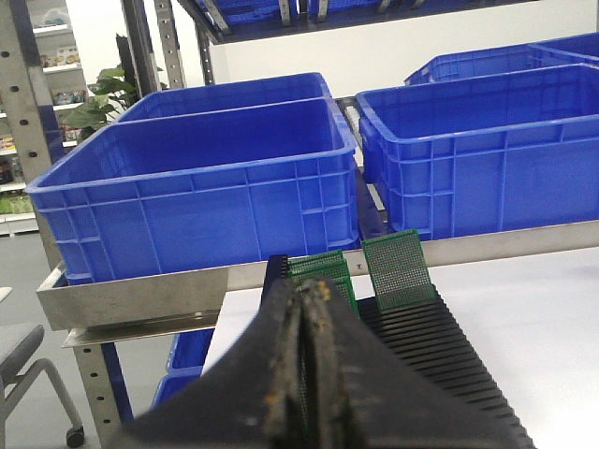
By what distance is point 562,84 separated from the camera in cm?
84.8

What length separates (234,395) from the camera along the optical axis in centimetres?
6.6

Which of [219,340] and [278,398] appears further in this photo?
[219,340]

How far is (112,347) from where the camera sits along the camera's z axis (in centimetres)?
82.2

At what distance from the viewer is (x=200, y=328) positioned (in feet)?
2.15

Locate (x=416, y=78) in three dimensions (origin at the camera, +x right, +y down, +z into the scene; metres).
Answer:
(0.537, -0.583, 2.137)

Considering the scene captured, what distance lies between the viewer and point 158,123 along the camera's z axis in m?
0.84

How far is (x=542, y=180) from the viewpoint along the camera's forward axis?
0.60 m

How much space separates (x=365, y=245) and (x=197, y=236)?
0.793 ft

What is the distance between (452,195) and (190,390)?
1.895 feet

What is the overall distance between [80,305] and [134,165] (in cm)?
31.9

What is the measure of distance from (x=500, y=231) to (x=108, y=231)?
522mm

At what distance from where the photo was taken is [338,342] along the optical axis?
0.274ft

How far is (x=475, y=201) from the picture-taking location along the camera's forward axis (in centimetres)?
60.9

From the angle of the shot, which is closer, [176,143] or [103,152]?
[103,152]

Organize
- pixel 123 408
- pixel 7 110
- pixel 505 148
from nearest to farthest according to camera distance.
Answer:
1. pixel 505 148
2. pixel 7 110
3. pixel 123 408

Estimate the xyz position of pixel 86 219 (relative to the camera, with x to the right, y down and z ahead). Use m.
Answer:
(-0.271, 0.020, 0.586)

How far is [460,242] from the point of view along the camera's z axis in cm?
62.1

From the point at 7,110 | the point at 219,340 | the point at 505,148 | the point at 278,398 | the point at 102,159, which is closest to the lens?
the point at 278,398

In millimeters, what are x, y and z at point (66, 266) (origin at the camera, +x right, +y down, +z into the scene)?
(-313, 84, 620)

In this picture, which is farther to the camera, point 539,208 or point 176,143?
point 176,143

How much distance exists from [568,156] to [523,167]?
5.7 centimetres

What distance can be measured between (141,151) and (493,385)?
28.32 inches
